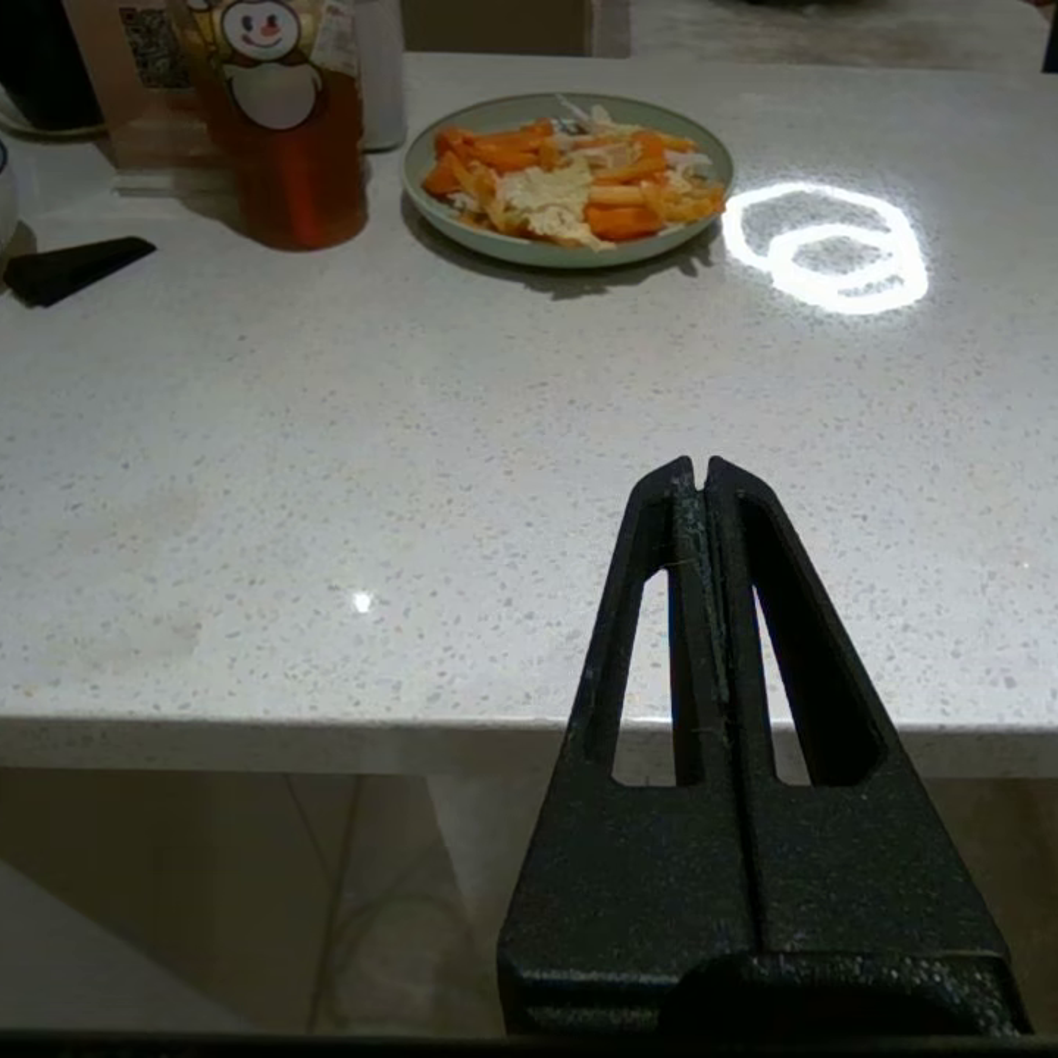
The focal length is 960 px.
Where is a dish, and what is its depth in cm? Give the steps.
Pixel: (509, 115)
Edges: (403, 180), (731, 180)
Apparent span = 731 - 403 = 328 px
Actual span ≈ 20.0 cm
Depth = focal length * actual span / apparent span = 960 * 20.0 / 328 = 58.5 cm
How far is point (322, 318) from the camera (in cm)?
49.6
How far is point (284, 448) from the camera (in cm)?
42.6
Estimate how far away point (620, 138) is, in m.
0.562
